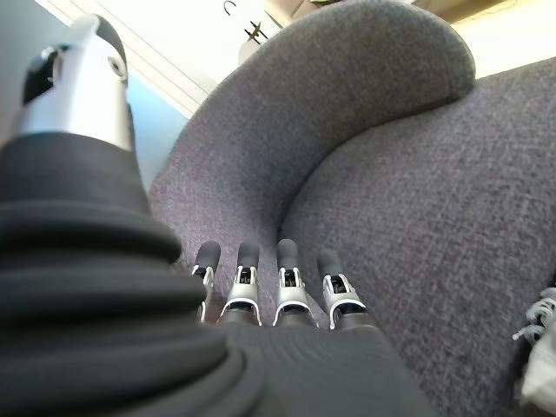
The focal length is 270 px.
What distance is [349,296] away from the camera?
11.3cm

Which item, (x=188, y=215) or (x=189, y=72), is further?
(x=189, y=72)

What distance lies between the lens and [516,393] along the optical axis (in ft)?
0.94

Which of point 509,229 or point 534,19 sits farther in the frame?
point 534,19

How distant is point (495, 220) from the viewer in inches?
14.43

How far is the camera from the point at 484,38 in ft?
3.99

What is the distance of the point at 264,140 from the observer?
32.76 inches

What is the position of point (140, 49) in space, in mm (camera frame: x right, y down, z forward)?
(-677, -790, 1549)

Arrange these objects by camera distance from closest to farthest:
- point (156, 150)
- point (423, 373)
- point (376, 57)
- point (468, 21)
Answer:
point (423, 373), point (376, 57), point (156, 150), point (468, 21)

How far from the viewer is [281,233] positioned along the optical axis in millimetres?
775

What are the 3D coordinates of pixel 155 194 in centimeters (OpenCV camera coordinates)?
(-27.0, 1.2, 69.4)

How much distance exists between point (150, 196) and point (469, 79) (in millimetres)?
744

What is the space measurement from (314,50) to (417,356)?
656 mm

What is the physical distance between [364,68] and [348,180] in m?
0.26

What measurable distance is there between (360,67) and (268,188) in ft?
1.30

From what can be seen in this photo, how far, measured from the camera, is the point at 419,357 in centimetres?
34.1

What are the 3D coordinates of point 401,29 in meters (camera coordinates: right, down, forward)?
(0.281, -0.318, 0.550)

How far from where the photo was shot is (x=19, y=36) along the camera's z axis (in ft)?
2.35

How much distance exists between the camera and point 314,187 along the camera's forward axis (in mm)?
778

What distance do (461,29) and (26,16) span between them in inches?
64.90

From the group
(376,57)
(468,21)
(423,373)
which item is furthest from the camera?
(468,21)

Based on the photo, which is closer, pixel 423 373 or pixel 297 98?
pixel 423 373

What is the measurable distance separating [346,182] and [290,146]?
0.24 metres
